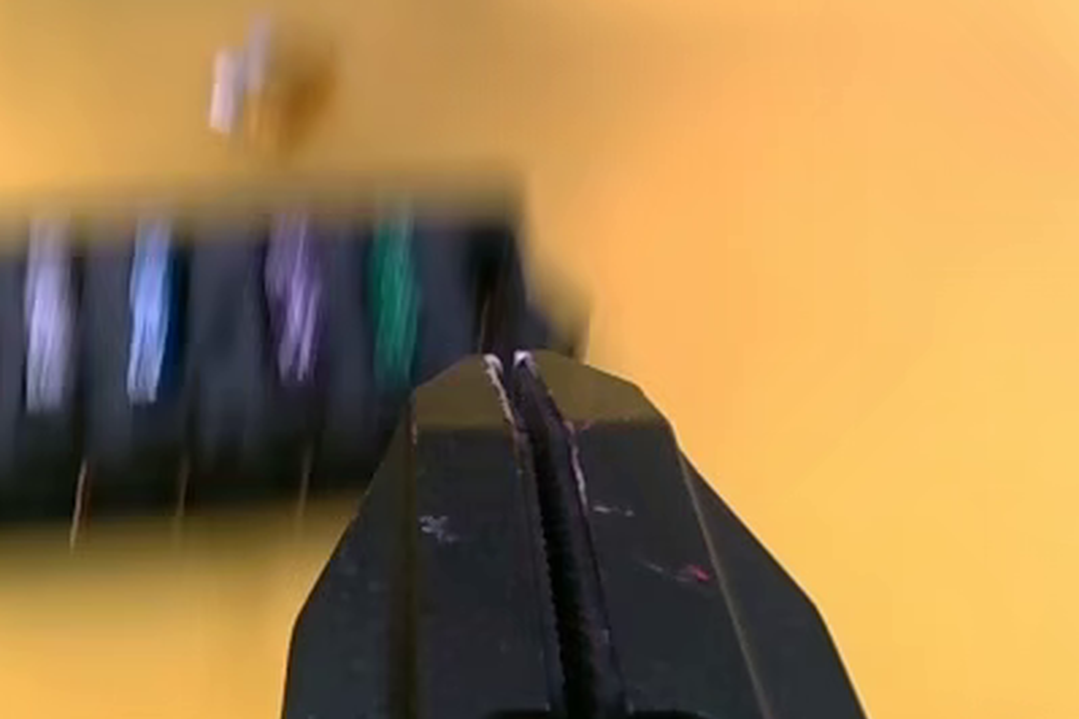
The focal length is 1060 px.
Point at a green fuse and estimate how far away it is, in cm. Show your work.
Position in the image: (396, 301)
Edge pixels: (388, 226), (402, 385)
Span in the image = sqrt((402 - 388)**2 + (385 - 226)**2) = 160 px
True span ~ 2.4 cm
Depth = focal length * true span / span in the image = 1060 * 2.4 / 160 = 15.9 cm
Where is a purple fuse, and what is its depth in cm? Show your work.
Position in the image: (293, 266)
Edge pixels: (293, 220), (293, 382)
Span in the image = 382 - 220 = 162 px
True span ~ 2.4 cm
Depth = focal length * true span / span in the image = 1060 * 2.4 / 162 = 15.7 cm
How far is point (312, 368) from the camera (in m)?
0.147
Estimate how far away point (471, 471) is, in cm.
7.1
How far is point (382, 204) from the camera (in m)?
0.183
